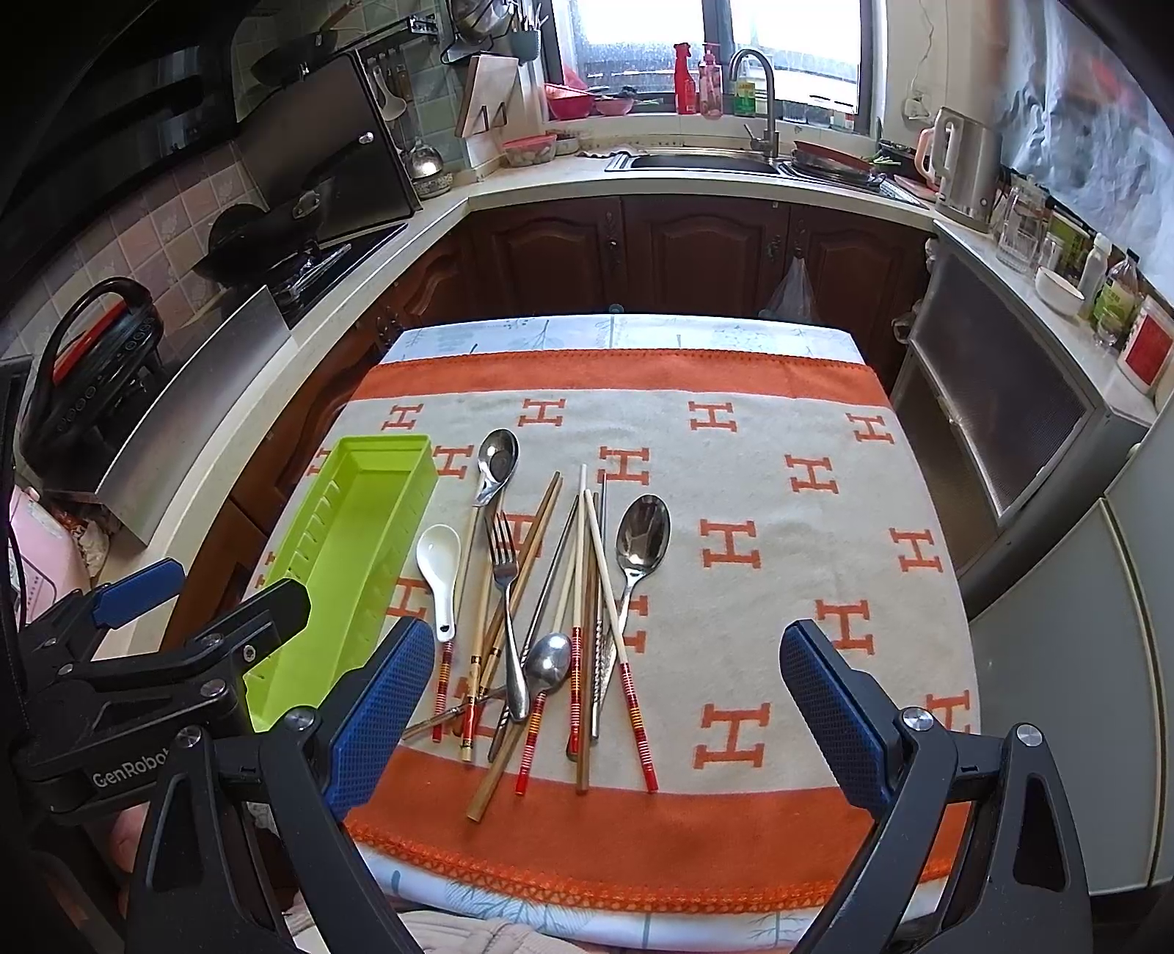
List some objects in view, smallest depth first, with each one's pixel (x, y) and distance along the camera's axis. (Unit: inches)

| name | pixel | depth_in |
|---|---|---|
| wooden chopstick | [487, 787] | 9.7 |
| wooden chopstick | [469, 721] | 10.6 |
| metal spoon | [547, 667] | 11.7 |
| wooden chopstick | [591, 595] | 13.0 |
| metal spoon | [643, 530] | 13.6 |
| wooden chopstick | [527, 556] | 14.1 |
| metal fork | [501, 547] | 14.4 |
| white ceramic spoon | [438, 549] | 14.5 |
| green plastic tray | [348, 541] | 15.1 |
| metal spoon | [498, 453] | 17.1 |
| metal faucet | [768, 146] | 36.8 |

